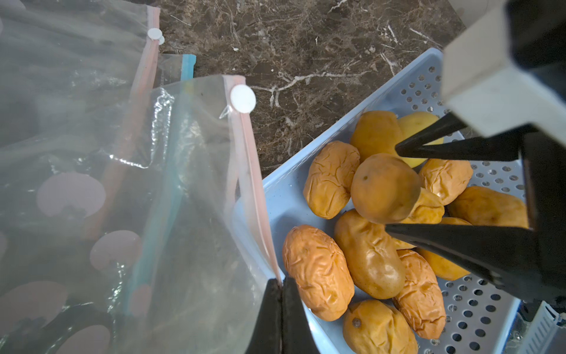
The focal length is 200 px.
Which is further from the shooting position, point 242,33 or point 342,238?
point 242,33

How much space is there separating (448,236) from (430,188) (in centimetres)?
18.4

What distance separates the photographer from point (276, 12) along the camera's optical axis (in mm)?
316

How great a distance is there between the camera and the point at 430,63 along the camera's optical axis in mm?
271

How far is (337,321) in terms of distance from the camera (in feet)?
0.746

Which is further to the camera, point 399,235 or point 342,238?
point 342,238

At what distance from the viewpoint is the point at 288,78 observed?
0.292m

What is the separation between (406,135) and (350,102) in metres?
0.095

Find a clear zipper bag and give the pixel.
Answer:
[198, 183]

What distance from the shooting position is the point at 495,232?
0.101 m

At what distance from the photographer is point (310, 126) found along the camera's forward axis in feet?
0.932

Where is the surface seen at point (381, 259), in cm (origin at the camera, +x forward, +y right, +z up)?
(19.7, 10.0, -7.7)

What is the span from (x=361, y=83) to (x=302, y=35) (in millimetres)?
121

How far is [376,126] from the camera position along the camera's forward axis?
0.244 m

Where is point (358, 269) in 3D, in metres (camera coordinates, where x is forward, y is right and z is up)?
(0.203, 0.080, -0.089)

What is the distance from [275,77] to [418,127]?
0.686 feet

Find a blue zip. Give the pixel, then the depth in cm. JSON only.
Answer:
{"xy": [188, 66], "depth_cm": 24.6}

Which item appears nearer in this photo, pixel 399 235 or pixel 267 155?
pixel 399 235

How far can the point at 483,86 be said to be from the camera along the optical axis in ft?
0.199

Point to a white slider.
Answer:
[243,98]
